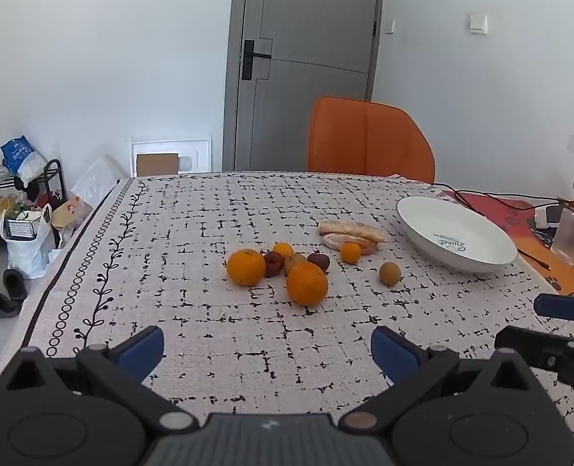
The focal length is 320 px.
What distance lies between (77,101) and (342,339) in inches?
73.17

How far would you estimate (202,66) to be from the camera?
1.505 meters

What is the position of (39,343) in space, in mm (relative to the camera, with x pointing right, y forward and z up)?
(-214, 198, -92)

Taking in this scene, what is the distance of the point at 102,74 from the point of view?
53.44 inches

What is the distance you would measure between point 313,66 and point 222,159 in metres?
0.771

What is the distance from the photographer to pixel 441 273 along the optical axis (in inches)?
14.74

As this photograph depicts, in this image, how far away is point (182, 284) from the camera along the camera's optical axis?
301 millimetres

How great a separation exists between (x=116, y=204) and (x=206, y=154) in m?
1.359

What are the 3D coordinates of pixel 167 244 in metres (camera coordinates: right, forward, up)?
(-0.142, 0.358, -0.012)

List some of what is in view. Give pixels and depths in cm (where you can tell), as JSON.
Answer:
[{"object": "empty white bowl", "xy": [456, 234], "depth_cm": 46.8}, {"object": "brown-green round fruit", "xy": [389, 273], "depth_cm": 33.4}, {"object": "orange chair", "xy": [369, 140], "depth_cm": 96.8}, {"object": "glass", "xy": [572, 235]}, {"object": "patterned tablecloth", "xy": [196, 322], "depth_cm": 25.9}]

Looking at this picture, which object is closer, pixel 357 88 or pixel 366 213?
pixel 366 213

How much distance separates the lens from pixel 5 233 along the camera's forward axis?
3.882 ft

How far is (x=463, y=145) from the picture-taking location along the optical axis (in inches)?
45.11

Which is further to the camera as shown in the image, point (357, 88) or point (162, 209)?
point (357, 88)

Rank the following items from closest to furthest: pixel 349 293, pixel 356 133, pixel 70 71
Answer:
pixel 349 293, pixel 356 133, pixel 70 71

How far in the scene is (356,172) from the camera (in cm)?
95.7

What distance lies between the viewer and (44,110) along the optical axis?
52.08 inches

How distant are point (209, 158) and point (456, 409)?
1.814 m
